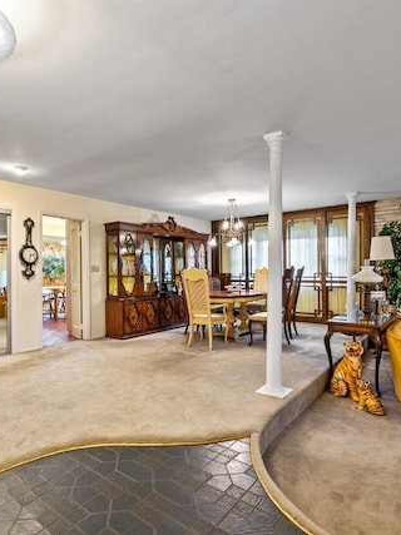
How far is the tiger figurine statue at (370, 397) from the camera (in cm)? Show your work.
Edges: (361, 377), (378, 416)
Actual span ≈ 39.4 cm
Apparent span = √((378 − 361)² + (416 − 377)²) = 43 px
Focal length ≈ 350 px
Depth = focal length × actual span / apparent span = 350 × 39.4 / 43 = 320.7 cm
